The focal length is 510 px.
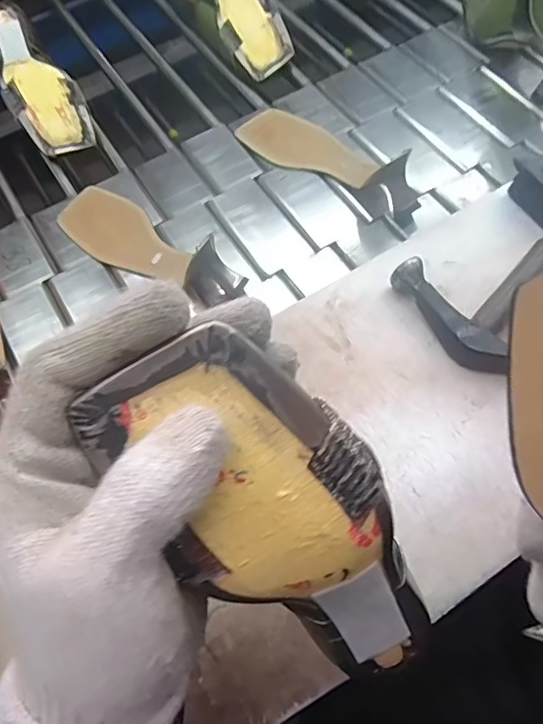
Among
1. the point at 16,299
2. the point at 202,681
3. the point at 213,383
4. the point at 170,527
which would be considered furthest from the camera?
the point at 16,299

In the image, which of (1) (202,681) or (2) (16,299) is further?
(2) (16,299)

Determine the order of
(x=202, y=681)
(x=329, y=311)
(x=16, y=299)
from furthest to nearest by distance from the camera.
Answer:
(x=16, y=299) → (x=329, y=311) → (x=202, y=681)

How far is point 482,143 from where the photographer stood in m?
0.610

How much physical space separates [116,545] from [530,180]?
1.527ft

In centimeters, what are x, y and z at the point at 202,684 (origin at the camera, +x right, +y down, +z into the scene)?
(-4.3, 20.0, 29.6)

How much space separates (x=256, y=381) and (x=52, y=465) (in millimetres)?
72

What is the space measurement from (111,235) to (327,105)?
0.315 m

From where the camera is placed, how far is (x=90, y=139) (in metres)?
0.619

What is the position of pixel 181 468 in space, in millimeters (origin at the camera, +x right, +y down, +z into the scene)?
(-27, 32, 146)

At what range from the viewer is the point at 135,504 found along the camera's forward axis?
0.139 metres

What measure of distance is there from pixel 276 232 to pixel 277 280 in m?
0.064

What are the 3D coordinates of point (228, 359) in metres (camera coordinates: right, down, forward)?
(-0.014, 0.000, 0.166)

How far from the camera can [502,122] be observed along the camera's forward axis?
0.640 metres

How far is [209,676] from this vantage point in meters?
0.299

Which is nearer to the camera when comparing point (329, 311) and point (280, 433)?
point (280, 433)

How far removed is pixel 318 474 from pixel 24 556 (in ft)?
0.321

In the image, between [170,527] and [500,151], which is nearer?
[170,527]

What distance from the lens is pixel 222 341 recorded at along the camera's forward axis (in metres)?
0.165

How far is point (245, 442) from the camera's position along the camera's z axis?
16.9cm

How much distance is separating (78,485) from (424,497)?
263 mm

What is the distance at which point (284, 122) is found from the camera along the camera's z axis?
629mm

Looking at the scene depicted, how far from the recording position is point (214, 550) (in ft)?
0.572
